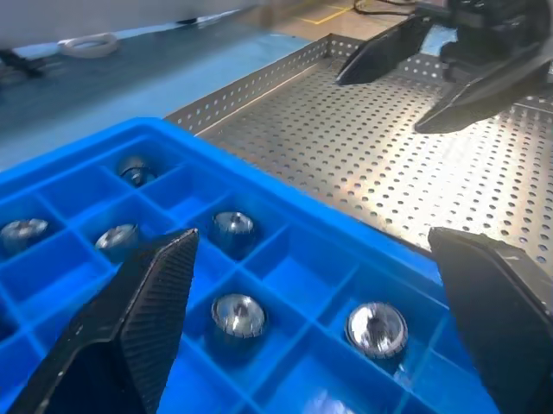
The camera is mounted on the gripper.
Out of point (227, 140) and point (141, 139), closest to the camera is point (141, 139).
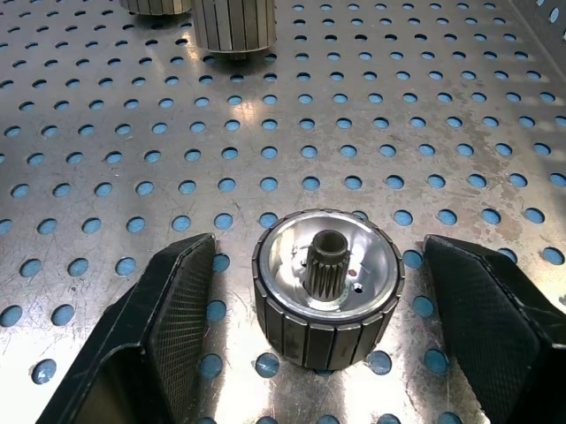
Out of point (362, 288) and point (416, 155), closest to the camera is point (362, 288).
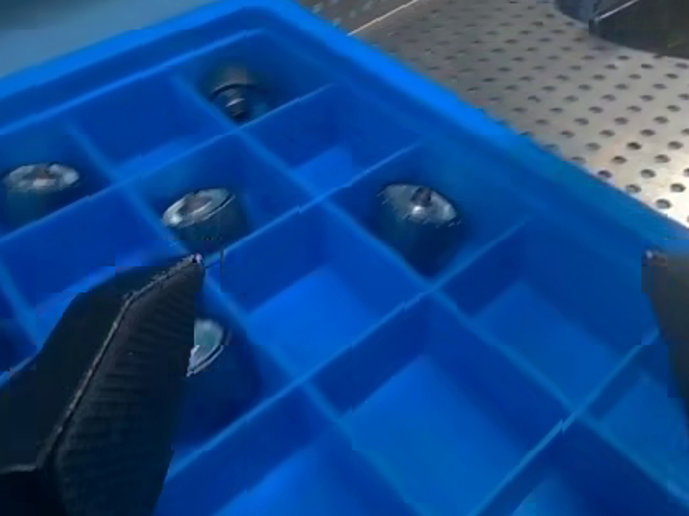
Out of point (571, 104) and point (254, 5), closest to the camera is point (254, 5).
